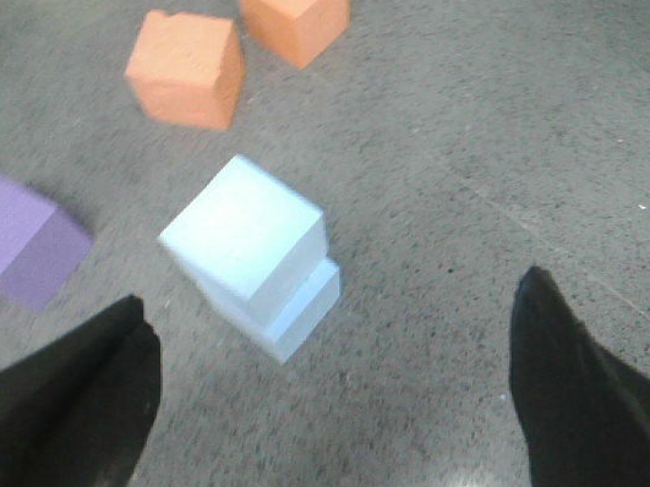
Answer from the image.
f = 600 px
Q: Identify whichever of point column 94, row 426 and point column 497, row 114 lies farther from the camera. Reply in plain English.
A: Point column 497, row 114, by depth.
Q: State how much farther from the camera point column 148, row 89 is than point column 42, row 485. Report lengths in m. Reply in plain English.
A: It's 0.35 m farther away.
Q: How much distance separates the camera from point column 440, row 64 (m)? Reply in plain English.
A: I'd say 0.48 m.
Q: Would you say point column 486, row 272 sits under 0.2 m away from the camera? True or false?
A: False
Q: How much is the distance from point column 311, row 121 to point column 486, row 272 (m)? Reply in plain English.
A: It comes to 0.18 m.
Q: Camera distance of point column 311, row 121 (m)? Reply in plain English.
A: Around 0.47 m.
